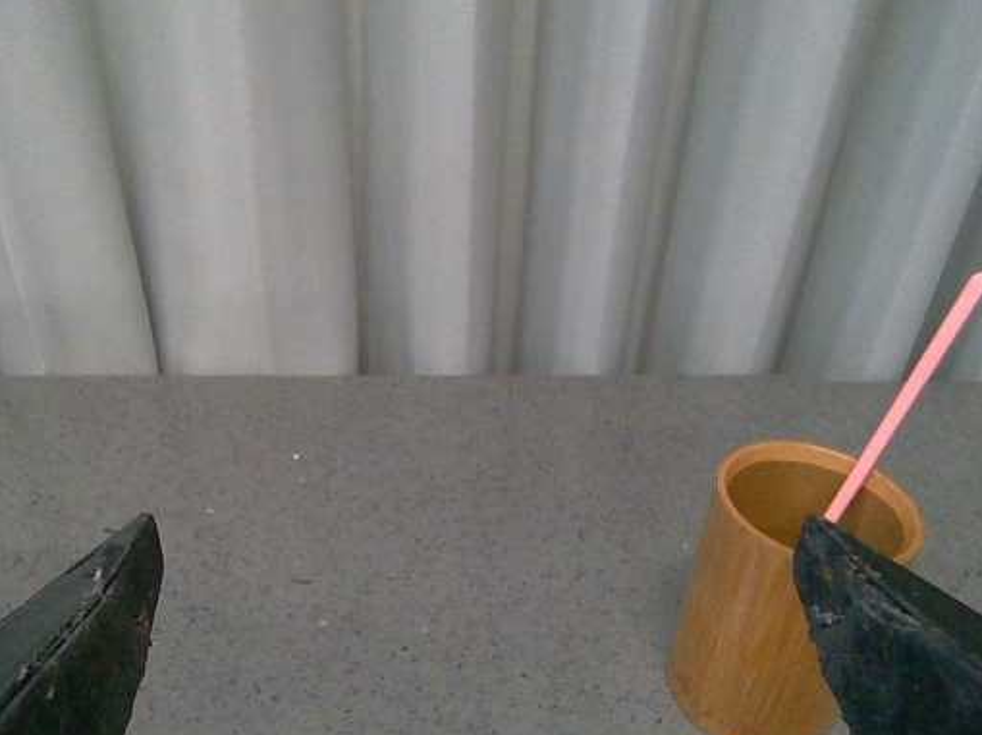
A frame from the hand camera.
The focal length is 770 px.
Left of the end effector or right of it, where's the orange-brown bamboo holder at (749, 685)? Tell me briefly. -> Measured against the claw, the orange-brown bamboo holder at (749, 685) lies right.
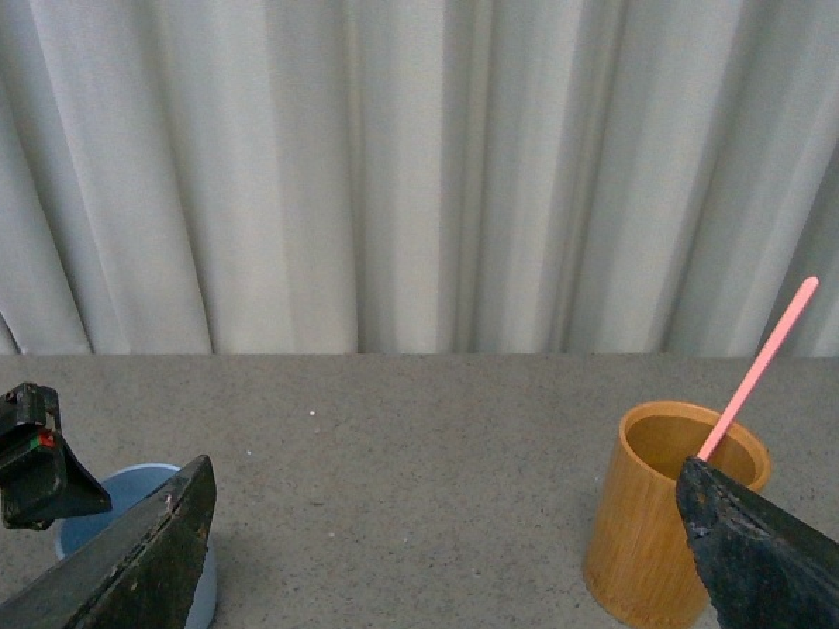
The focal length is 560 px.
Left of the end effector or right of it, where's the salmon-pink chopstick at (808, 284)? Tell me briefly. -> Measured against the claw, the salmon-pink chopstick at (808, 284) lies right.
